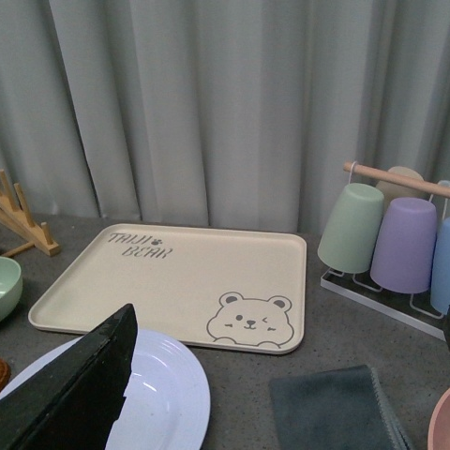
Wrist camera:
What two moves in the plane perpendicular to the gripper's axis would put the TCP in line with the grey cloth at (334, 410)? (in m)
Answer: right 0.077 m, down 0.287 m
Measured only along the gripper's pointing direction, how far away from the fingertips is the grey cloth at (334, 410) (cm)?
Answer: about 16.5 cm
